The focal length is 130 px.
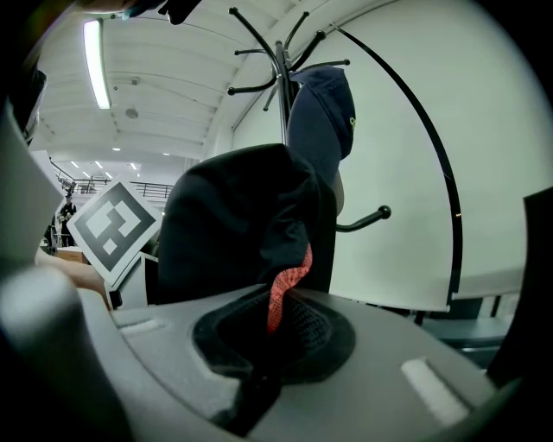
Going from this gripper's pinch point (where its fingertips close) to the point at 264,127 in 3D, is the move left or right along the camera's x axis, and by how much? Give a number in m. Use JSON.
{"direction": "left", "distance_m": 0.109}

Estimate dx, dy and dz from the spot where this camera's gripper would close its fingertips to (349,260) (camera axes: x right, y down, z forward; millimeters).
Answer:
(283, 103, 348)

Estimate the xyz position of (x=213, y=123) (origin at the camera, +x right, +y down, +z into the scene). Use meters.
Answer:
(-1.072, -1.612, 1.771)

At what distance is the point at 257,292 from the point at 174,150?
3299 millimetres

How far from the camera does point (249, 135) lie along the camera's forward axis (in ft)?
4.137

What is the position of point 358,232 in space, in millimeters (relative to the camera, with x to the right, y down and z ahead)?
(297, 48, 439)

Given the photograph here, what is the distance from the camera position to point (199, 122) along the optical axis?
70.03 inches

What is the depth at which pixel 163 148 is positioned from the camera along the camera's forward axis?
197.0cm

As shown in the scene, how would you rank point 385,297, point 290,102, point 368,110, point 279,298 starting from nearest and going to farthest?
point 279,298 → point 290,102 → point 385,297 → point 368,110

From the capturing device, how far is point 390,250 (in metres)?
0.345

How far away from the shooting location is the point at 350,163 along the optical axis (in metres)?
0.468

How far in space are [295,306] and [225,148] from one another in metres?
2.014

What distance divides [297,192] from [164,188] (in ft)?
26.513

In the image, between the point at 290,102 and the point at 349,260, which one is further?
the point at 349,260

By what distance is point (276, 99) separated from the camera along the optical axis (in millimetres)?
925

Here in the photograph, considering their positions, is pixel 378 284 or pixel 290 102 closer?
pixel 290 102

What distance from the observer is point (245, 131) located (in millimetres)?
1352

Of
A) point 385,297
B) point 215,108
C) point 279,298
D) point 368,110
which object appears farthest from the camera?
point 215,108

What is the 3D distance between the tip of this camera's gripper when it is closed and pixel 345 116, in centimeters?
18.8

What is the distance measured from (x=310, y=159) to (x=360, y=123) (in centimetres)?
54.7

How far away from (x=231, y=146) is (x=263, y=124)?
0.837m

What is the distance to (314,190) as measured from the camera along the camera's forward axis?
0.110m

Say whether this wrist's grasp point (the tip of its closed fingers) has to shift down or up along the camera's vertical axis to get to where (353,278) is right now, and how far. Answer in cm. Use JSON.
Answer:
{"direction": "down", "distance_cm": 17.1}

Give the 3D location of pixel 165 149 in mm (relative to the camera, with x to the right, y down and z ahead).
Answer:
(-2308, -1443, 1997)

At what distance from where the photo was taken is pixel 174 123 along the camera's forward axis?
1628mm

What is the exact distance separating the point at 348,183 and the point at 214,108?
2333 mm

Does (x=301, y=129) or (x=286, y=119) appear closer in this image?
(x=301, y=129)
